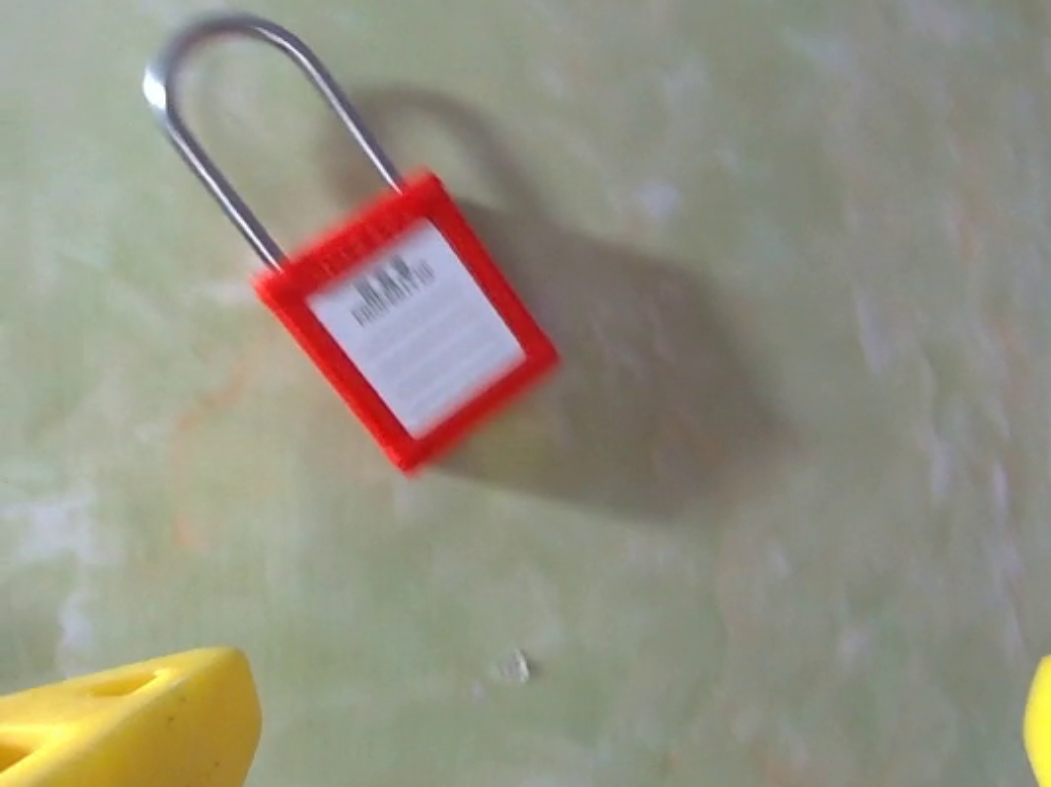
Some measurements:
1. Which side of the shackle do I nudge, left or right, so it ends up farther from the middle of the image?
right
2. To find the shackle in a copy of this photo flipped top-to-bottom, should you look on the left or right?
left
